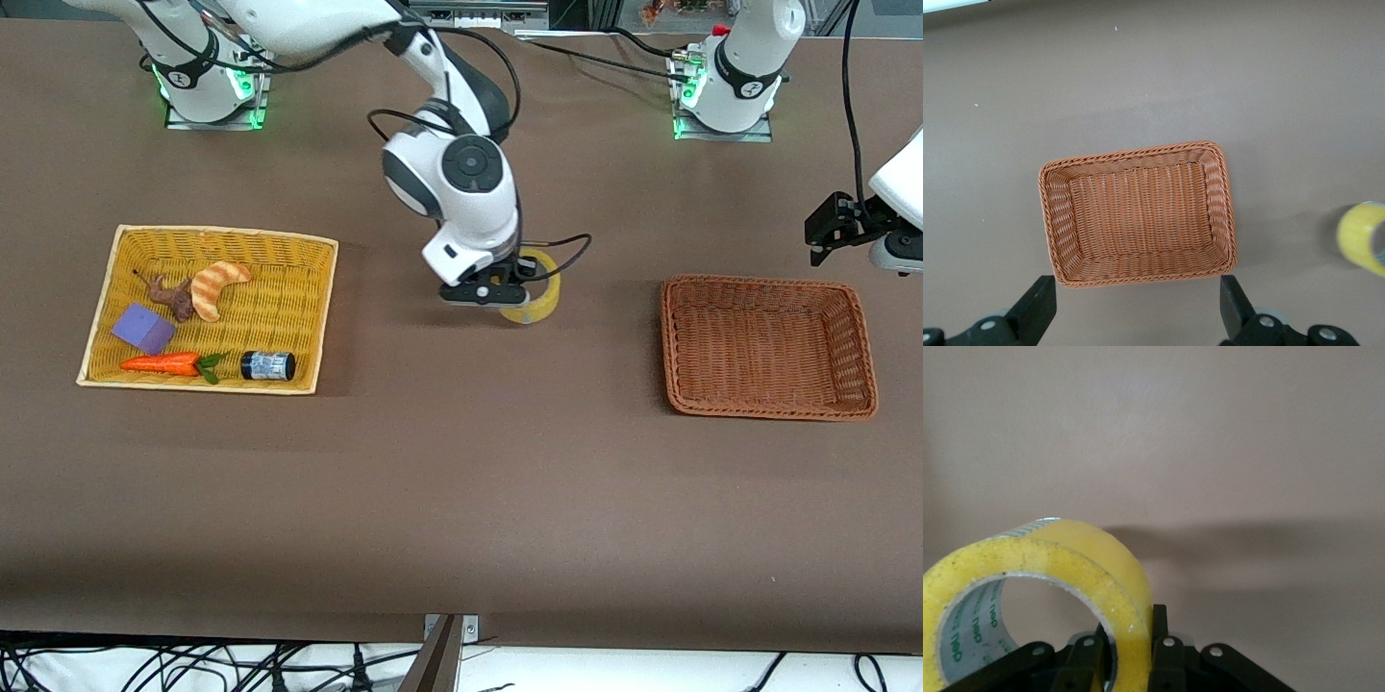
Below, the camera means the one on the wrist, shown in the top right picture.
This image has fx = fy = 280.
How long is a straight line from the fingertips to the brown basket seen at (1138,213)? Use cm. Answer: About 39.0 cm.
